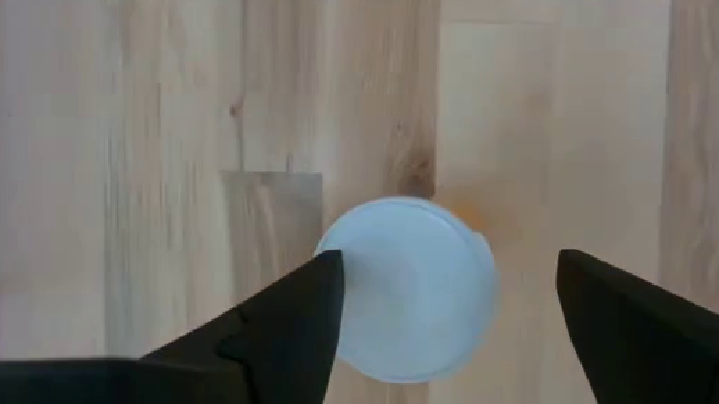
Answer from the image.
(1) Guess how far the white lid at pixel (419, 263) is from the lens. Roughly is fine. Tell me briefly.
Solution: Looks like 11 cm.
